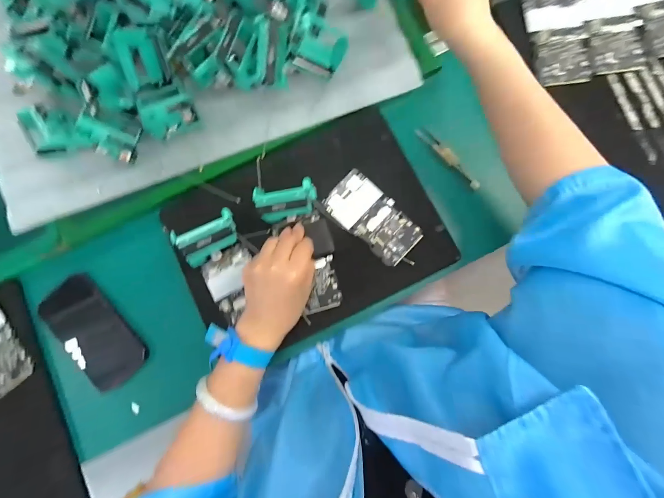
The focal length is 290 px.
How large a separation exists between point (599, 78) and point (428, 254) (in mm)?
313

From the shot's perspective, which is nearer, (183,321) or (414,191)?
(414,191)

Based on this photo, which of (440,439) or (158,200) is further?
(158,200)

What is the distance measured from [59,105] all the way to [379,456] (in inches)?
22.42

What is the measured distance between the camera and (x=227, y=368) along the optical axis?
32.5cm

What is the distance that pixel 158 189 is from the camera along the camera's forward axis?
16.12 inches

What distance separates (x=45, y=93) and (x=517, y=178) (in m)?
0.629

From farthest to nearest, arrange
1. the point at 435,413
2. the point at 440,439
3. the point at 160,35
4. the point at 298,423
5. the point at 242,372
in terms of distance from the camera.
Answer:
the point at 160,35 > the point at 242,372 > the point at 298,423 > the point at 435,413 > the point at 440,439

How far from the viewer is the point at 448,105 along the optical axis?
0.427 meters

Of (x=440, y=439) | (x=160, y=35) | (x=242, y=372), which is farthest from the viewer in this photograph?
(x=160, y=35)

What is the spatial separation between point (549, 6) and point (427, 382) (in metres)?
0.496

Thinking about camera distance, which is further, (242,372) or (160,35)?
(160,35)

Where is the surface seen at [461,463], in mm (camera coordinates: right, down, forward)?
(79, 131, 177)

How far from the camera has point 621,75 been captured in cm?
36.9

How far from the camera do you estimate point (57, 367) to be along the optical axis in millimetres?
383

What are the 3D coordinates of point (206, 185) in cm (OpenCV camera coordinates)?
(-17.6, -8.9, 40.7)

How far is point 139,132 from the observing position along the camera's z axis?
38.7 centimetres

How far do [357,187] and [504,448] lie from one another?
12.10 inches

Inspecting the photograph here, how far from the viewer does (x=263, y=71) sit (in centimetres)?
36.0

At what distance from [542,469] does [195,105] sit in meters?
0.489

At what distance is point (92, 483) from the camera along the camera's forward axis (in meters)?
0.357

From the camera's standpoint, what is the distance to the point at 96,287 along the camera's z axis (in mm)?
407

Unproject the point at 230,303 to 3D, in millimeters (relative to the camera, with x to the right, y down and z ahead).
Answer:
(-132, 70, 375)
